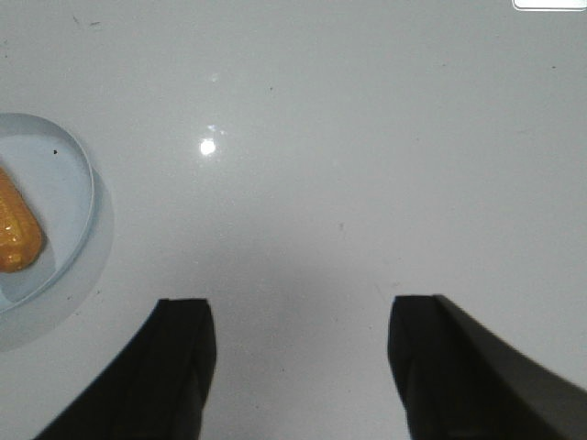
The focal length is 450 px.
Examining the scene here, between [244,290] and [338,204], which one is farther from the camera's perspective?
[338,204]

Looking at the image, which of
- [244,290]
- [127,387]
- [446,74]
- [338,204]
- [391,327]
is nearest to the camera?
[127,387]

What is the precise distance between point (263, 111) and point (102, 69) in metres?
0.167

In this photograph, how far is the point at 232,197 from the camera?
1.263 feet

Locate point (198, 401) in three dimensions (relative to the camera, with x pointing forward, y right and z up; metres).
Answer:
(0.094, -0.019, -0.040)

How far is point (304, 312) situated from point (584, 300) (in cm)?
20.9

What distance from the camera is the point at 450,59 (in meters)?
0.428

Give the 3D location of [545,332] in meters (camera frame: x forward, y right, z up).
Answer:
(0.334, 0.186, -0.090)

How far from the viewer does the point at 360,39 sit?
44.1cm

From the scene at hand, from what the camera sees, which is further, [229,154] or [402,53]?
[402,53]

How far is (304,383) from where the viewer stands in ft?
1.077

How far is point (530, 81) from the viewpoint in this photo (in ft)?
1.360

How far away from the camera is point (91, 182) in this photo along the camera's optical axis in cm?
38.2

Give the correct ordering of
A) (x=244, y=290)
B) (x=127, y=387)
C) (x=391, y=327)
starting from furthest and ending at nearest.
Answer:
(x=244, y=290) → (x=391, y=327) → (x=127, y=387)

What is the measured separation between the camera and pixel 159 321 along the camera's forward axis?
0.101m

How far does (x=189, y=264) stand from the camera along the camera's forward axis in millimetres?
365

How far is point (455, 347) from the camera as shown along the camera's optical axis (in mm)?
93

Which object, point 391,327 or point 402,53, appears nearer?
point 391,327

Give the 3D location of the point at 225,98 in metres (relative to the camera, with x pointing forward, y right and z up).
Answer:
(0.423, -0.061, 0.104)

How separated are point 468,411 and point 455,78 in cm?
39.4

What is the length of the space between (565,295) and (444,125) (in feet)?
0.548

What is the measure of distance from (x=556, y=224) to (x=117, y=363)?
1.212 ft

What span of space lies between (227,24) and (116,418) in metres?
0.442
